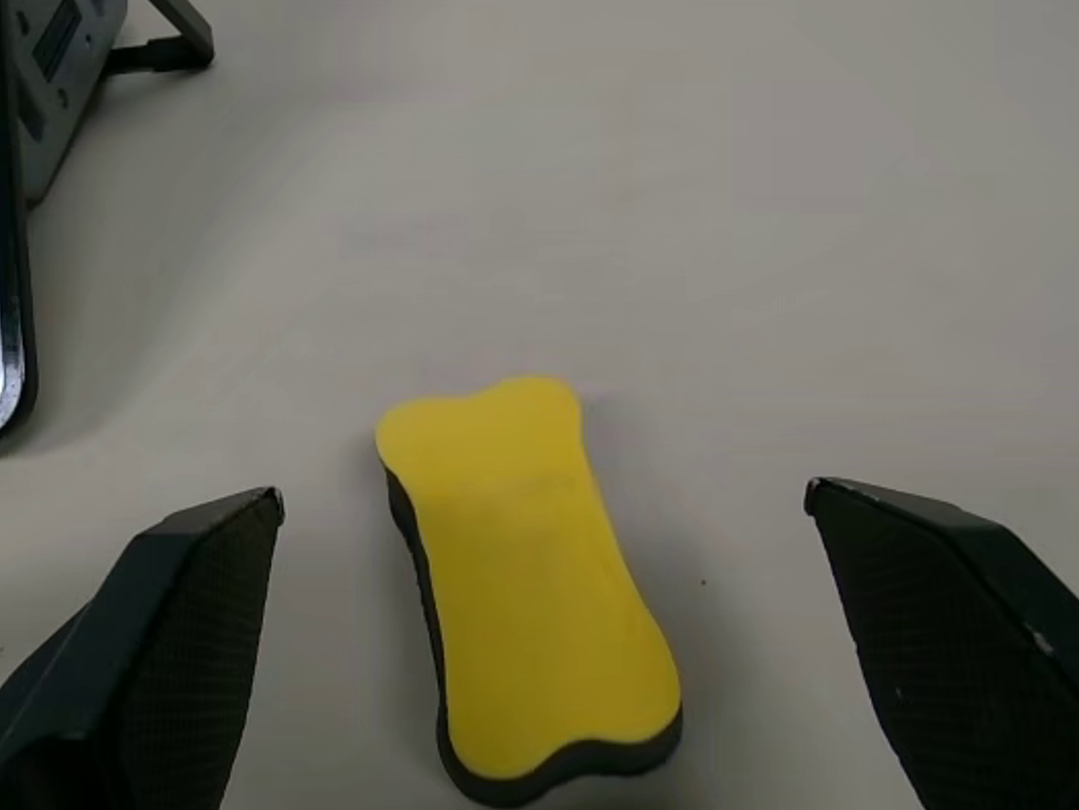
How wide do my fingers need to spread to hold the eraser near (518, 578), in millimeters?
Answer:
33 mm
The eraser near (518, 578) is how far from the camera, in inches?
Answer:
5.1 in
